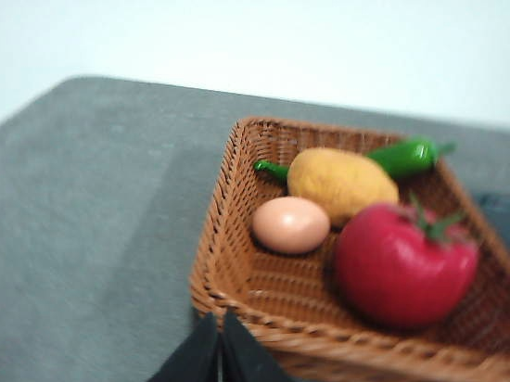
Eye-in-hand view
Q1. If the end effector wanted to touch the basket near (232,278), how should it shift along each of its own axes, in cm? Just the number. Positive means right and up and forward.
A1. +0.7, -5.6, +13.3

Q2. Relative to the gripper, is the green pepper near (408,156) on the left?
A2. No.

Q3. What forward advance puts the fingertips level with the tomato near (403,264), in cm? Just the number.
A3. 11.0

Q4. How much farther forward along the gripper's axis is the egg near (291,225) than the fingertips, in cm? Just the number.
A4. 17.9

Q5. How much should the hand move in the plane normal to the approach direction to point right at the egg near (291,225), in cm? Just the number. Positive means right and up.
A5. +5.0, -3.7

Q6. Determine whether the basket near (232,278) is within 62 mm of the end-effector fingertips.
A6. No.

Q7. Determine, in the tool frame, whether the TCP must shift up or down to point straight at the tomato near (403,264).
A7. down

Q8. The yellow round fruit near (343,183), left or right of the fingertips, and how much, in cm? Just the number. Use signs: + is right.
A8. +9.6

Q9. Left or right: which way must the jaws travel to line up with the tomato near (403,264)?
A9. right

